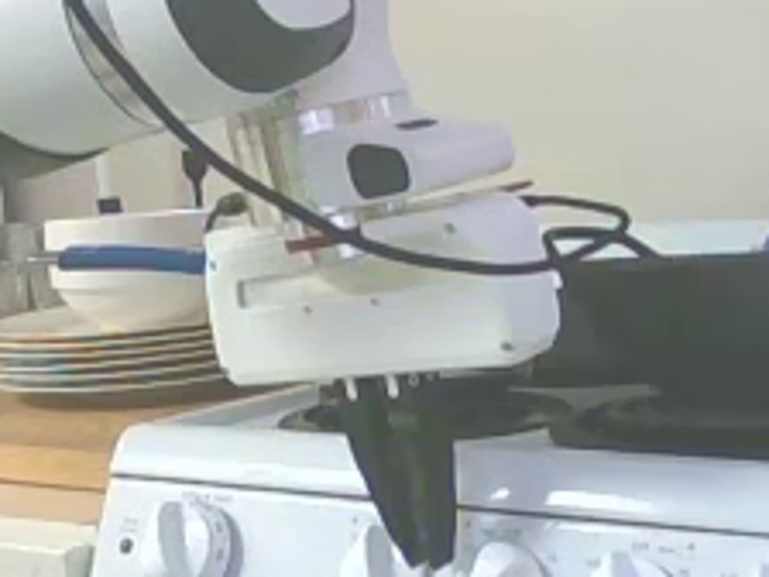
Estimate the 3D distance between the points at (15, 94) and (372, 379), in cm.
20.7
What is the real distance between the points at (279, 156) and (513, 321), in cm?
12.8
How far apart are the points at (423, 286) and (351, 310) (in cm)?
4.8
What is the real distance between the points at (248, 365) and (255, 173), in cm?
11.9
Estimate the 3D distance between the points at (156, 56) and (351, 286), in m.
0.159
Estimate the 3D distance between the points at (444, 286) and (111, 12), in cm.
17.8
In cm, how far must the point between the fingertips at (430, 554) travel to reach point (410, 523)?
2.3
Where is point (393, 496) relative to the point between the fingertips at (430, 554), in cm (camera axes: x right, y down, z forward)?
-1.7, -3.0, -1.1
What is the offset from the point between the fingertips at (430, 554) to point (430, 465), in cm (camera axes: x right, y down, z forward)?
0.2, -4.6, -2.0
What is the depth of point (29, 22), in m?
0.520
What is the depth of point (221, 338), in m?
0.693
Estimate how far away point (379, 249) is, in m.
0.607
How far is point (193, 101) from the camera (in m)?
0.523
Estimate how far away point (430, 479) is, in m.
0.649
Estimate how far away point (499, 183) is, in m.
0.604
